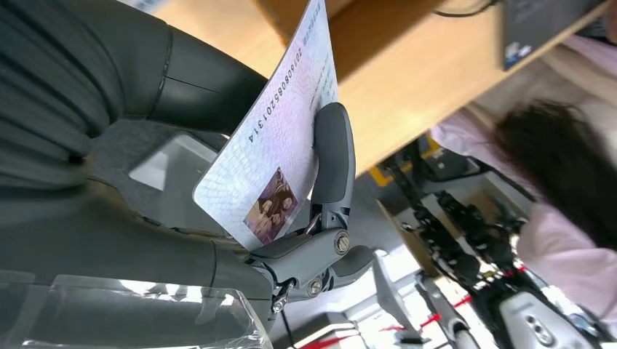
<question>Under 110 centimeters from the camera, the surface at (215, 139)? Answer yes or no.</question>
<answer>no</answer>
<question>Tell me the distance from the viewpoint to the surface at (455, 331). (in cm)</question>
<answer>158.5 centimeters from the camera.</answer>
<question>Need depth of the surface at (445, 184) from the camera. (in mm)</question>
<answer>1033 millimeters or so.</answer>
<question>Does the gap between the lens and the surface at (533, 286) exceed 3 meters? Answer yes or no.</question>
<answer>no</answer>
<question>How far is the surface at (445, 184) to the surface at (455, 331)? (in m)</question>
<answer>roughly 0.985 meters</answer>
